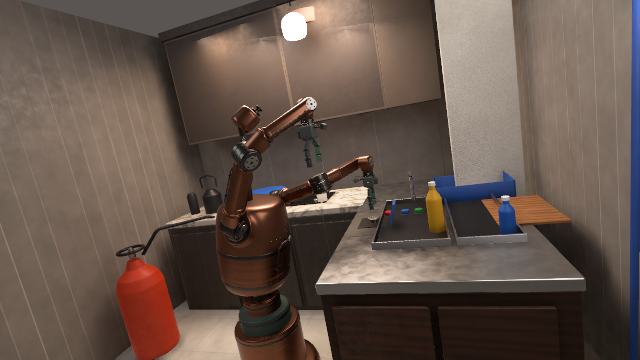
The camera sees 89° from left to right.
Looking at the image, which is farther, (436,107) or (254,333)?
(436,107)

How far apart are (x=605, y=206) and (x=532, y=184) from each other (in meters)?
0.96

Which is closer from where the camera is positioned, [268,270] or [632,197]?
[632,197]

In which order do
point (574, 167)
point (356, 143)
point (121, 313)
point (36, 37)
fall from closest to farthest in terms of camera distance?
point (574, 167)
point (36, 37)
point (121, 313)
point (356, 143)

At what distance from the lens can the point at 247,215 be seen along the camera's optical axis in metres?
1.59

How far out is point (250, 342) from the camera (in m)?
1.73

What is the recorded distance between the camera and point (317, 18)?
2.75 metres

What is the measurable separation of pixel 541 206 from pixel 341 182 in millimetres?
1987

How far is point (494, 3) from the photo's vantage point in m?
2.05

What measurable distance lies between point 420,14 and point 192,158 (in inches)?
108.40

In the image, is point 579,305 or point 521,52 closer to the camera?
point 579,305

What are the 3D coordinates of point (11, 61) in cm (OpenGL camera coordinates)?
(-205.1, 78.8, -217.1)

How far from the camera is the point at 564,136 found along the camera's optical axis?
1669 millimetres

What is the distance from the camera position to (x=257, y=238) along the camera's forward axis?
1607 millimetres

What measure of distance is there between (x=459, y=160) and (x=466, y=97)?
0.43 metres

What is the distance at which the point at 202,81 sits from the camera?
318.0 centimetres

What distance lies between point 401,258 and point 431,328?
0.30 m

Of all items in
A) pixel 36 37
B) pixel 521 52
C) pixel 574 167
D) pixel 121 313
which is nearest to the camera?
pixel 574 167

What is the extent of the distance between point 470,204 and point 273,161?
2225mm

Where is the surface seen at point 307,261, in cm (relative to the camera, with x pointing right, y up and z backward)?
(-10.2, -66.4, -266.0)

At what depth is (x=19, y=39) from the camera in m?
2.23

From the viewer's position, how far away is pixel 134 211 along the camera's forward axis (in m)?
2.93

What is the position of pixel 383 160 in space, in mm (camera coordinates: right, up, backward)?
(640, 197, -3294)
